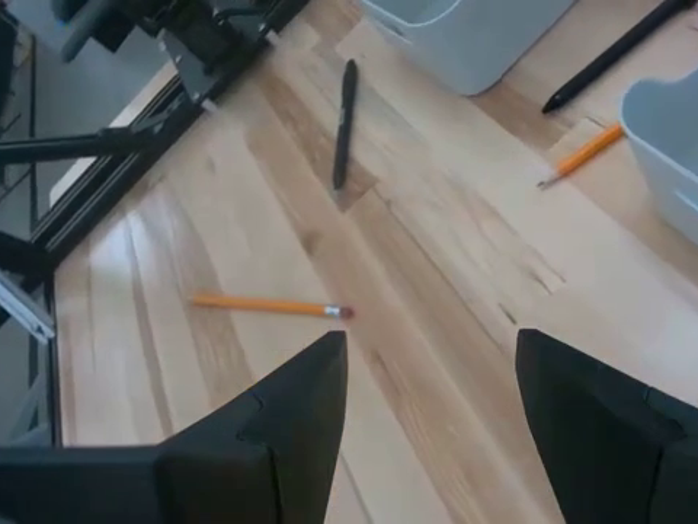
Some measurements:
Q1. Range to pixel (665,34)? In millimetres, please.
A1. 281 millimetres

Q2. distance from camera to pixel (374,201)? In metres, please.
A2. 0.368 metres

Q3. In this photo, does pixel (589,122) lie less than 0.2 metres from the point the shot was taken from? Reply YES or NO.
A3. NO

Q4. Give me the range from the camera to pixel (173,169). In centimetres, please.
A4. 57.0 centimetres

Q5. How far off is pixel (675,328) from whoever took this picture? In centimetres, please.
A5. 22.0 centimetres

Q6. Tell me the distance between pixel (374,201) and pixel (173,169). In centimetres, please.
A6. 30.8 centimetres

